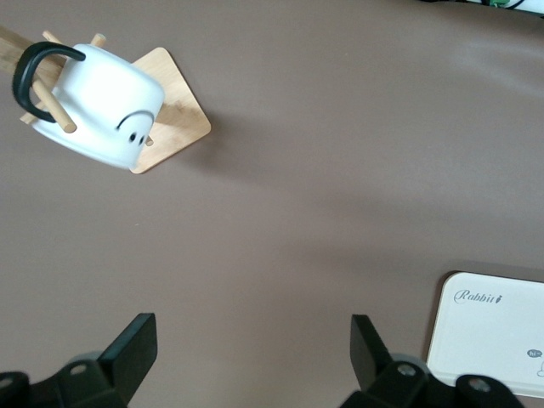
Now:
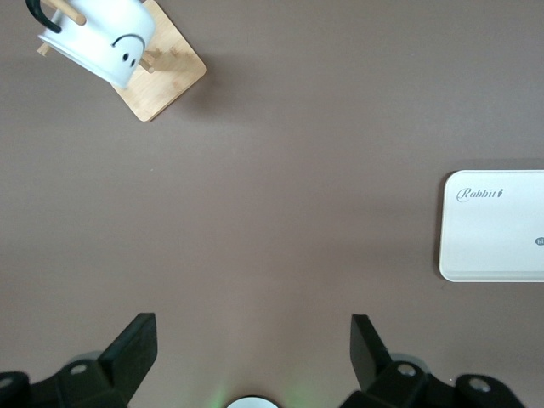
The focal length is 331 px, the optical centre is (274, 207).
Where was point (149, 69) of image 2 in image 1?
hidden
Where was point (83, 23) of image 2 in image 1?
[73, 130]
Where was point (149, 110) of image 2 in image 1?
[143, 162]
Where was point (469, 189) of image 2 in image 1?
[468, 292]
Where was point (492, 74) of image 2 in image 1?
[506, 178]
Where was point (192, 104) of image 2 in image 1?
[190, 161]
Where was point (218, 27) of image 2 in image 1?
[230, 86]
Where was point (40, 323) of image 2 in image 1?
out of view
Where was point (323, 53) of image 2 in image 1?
[337, 130]
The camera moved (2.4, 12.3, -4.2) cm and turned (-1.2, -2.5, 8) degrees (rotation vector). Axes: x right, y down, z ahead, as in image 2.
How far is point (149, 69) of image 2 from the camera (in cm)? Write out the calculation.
Same point in image 1: hidden, so can't triangulate
Depth ~ 59.2 cm
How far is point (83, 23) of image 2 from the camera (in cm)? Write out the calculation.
Same point in image 1: (73, 130)
Lens distortion: small
With the camera's turn undone = (73, 130) rotated by (1.2, 2.5, -8) degrees = (83, 152)
Parallax in y = 152 - 23 = 129 px
Pixels from centre = 152 - 207 = -55 px
Depth = (focal length * move down - pixels from centre * move ahead) / parallax = (331 * 12.3 - (-55) * (-4.2)) / 129 = (4071.3 - 231) / 129 = 3840.3 / 129 = 29.8 cm
